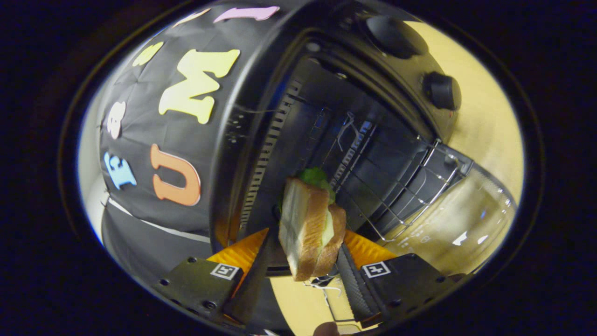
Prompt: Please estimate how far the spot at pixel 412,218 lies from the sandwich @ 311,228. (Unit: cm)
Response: 11.4 cm.

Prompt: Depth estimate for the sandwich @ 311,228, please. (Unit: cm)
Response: 9.3 cm.

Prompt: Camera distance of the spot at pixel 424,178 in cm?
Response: 11.2 cm.

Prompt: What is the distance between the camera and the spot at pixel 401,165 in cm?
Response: 13.5 cm.

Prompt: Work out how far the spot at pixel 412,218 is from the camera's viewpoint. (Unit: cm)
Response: 11.9 cm.

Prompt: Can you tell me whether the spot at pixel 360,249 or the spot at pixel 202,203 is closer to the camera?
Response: The spot at pixel 360,249.

